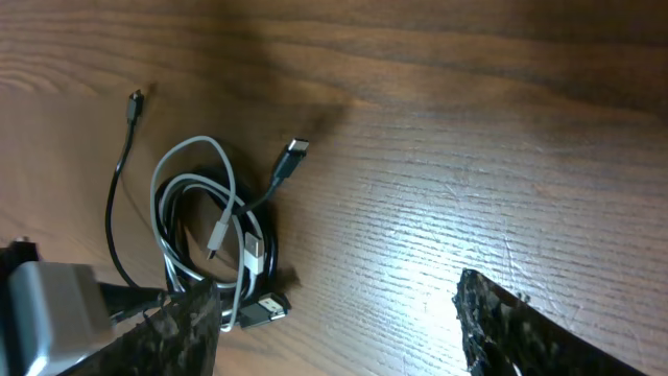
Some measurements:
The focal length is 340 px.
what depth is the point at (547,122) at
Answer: About 13.1 cm
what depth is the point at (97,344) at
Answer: About 12.1 cm
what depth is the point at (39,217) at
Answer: About 45.4 cm
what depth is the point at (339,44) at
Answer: About 16.9 cm
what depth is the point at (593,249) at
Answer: About 13.2 cm
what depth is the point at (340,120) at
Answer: About 17.8 cm
